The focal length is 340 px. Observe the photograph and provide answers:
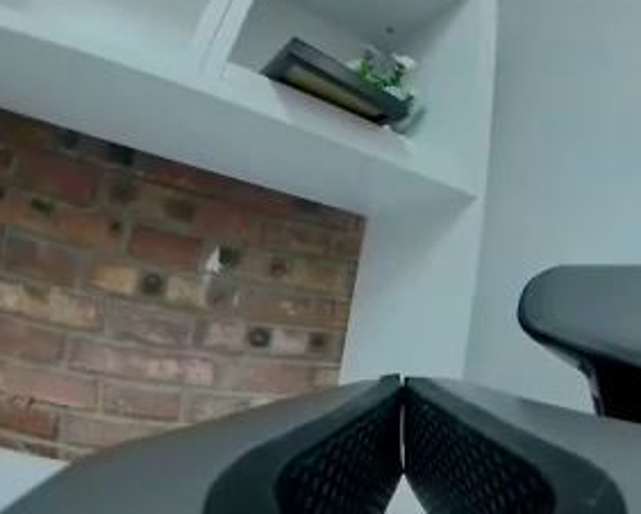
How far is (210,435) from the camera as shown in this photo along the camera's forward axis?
0.08 metres

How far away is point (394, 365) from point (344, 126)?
312 millimetres

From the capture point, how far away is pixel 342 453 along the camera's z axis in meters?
0.08

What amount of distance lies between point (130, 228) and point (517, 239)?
0.72 metres

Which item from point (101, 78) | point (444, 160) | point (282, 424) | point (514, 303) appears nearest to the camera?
point (282, 424)

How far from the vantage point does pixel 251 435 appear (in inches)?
3.21

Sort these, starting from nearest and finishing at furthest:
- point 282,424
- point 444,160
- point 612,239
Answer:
point 282,424 < point 444,160 < point 612,239

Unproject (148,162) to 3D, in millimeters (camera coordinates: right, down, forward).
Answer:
(-268, -138, 510)

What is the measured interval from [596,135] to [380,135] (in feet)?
1.74

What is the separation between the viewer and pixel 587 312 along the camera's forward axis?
0.09 m

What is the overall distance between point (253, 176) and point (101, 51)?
0.884ft

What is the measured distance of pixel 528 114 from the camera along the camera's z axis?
660mm

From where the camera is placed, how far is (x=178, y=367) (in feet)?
1.76

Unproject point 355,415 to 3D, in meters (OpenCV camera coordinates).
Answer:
(0.008, 0.043, 0.090)

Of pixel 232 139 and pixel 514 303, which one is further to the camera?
pixel 514 303

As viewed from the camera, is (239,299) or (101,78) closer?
(101,78)

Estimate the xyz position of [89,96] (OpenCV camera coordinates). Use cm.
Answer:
(-22.4, -14.2, 28.7)

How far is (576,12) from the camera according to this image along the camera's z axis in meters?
0.55

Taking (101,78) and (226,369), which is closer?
(101,78)

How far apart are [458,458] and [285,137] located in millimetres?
280

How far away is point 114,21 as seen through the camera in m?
0.42

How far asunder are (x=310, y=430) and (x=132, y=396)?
0.55m

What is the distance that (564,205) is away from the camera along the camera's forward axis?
55.8 cm
